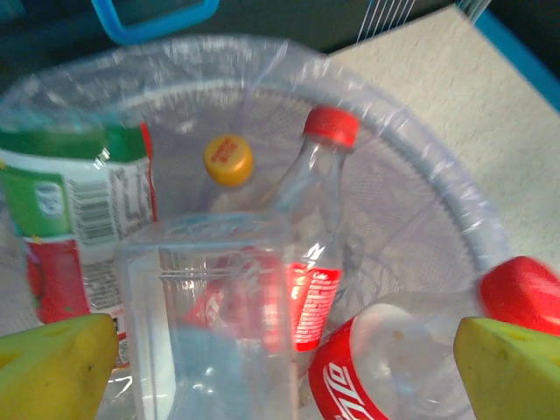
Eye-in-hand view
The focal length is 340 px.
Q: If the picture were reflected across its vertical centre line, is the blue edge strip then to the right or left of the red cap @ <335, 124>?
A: left
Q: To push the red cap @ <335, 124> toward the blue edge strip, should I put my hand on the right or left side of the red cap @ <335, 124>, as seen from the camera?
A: left
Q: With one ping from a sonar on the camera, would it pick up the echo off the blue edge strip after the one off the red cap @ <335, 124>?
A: yes
